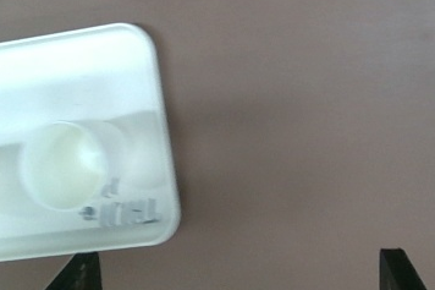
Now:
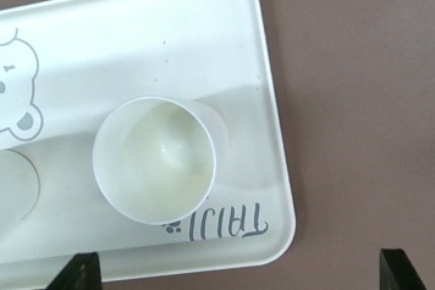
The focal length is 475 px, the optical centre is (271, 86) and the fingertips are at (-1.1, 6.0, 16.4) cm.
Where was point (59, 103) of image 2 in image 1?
[4, 120]
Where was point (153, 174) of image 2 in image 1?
[70, 178]
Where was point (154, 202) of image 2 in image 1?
[68, 198]
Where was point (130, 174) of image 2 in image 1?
[52, 177]
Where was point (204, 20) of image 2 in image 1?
[114, 61]
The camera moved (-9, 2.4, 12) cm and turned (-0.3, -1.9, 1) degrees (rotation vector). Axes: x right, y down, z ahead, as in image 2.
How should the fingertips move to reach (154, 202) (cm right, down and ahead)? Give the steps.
Same point in image 1: (68, 198)
Lens distortion: small
With the camera's turn undone = (68, 198) rotated by (0.3, 1.9, -1) degrees = (89, 197)
Parallax in x = 89 - 154 = -65 px
Pixels from centre = 89 - 271 = -182 px
Depth = (focal length · move right - pixels from centre · move ahead) / parallax = (475 · (-9) - (-182) · 12) / (-65) = (-4275 - (-2184)) / (-65) = -2091 / (-65) = 32.2 cm
Right of the camera = (x - centre x) · depth / focal length = (154 - 271) · 32.2 / 475 = -7.9 cm
Down from the camera = (y - centre y) · depth / focal length = (202 - 86) · 32.2 / 475 = 7.9 cm
From the fingertips = (right, down, depth) - fingertips = (-7.9, 7.9, 32.2) - (-1.1, 6.0, 16.4) = (-6.8, 1.9, 15.8) cm
If I closed now, would that point be between the fingertips? no
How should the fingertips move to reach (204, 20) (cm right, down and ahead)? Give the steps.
Same point in image 1: (114, 61)
Lens distortion: small
With the camera's turn undone = (114, 61) rotated by (0.3, 1.9, -1) degrees = (131, 61)
Parallax in x = 131 - 204 = -73 px
Pixels from centre = 131 - 271 = -140 px
Depth = (focal length · move right - pixels from centre · move ahead) / parallax = (475 · (-9) - (-140) · 12) / (-73) = (-4275 - (-1680)) / (-73) = -2595 / (-73) = 35.5 cm
Right of the camera = (x - centre x) · depth / focal length = (204 - 271) · 35.5 / 475 = -5.0 cm
Down from the camera = (y - centre y) · depth / focal length = (20 - 86) · 35.5 / 475 = -4.9 cm
From the fingertips = (right, down, depth) - fingertips = (-5.0, -4.9, 35.5) - (-1.1, 6.0, 16.4) = (-3.9, -10.9, 19.1) cm
If I closed now, would that point be between the fingertips? no
